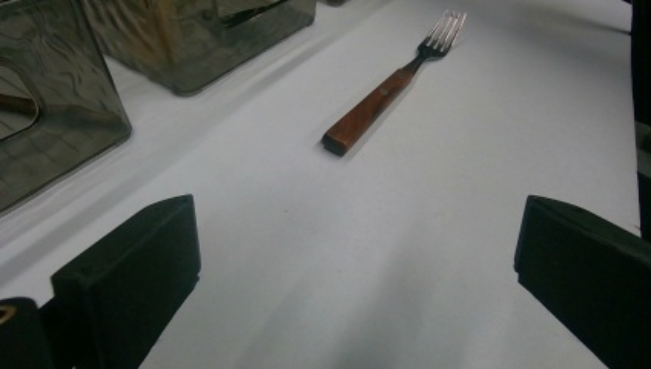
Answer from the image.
Measured from the camera, the closer of the fork at column 392, row 85 and the spot at column 191, row 240 is the spot at column 191, row 240.
The photo places the spot at column 226, row 31 at a depth of 20.6 centimetres.
Taking depth into account, the fork at column 392, row 85 and the spot at column 191, row 240 are 18.2 centimetres apart.
The z-distance from the camera to the spot at column 45, row 186 is 15.5 centimetres.
By my estimate, the spot at column 574, row 191 is 19.5 centimetres from the camera.
The distance from the camera to the spot at column 512, row 66 exceeds that to the spot at column 579, row 229 by 21.9 centimetres.
